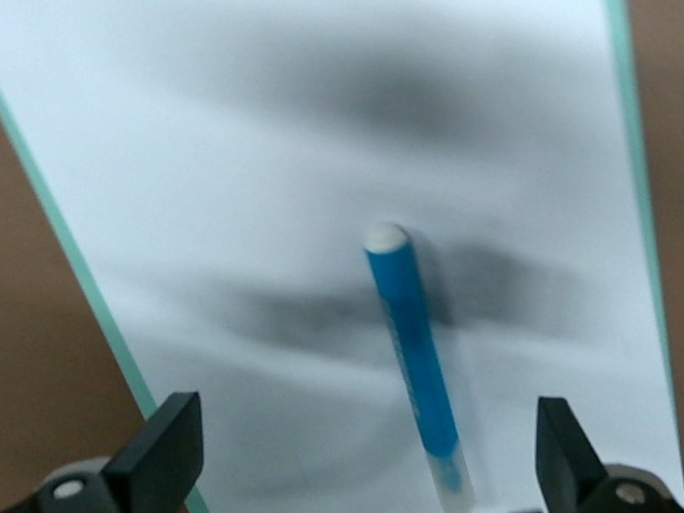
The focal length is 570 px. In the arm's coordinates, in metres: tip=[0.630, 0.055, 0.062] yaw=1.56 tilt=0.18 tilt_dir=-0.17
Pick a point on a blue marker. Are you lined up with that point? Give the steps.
Blue marker: at (412, 350)
Where the gripper would land: (386, 317)
Offset right in the picture: about 0.009 m
Offset up in the picture: about -0.014 m
Picture right, in the arm's axes = (cos(yaw), sin(yaw)) = (cos(1.56), sin(1.56)) = (0.011, 1.000)
Picture up, in the arm's axes = (-sin(yaw), cos(yaw)) = (-1.000, 0.011)
Move = offset right * picture right + offset up * picture up = 0.009 * (0.011, 1.000) + (-0.014) * (-1.000, 0.011) = (0.014, 0.009) m
New position = tip + move = (0.630, 0.055) + (0.014, 0.009) = (0.644, 0.064) m
Length of the move = sqrt(0.014^2 + 0.009^2) = 0.017 m
Lined up (within 0.02 m)? 0.017 < 0.02, so yes
